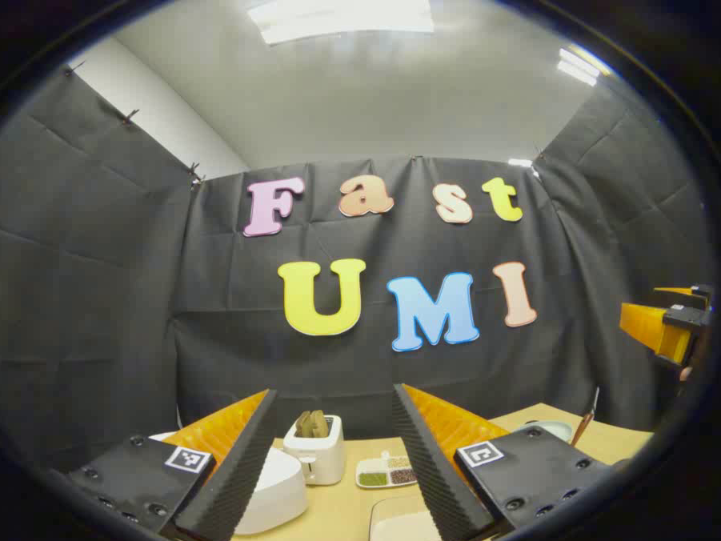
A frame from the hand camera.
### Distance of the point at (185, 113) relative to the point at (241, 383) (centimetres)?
300.3 cm

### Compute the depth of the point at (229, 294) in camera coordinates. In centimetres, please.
97.4 cm

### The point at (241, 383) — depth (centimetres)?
83.6 cm

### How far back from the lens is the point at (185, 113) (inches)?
69.6 in

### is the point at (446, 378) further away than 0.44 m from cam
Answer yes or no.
Yes

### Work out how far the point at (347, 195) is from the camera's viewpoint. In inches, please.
45.5 in

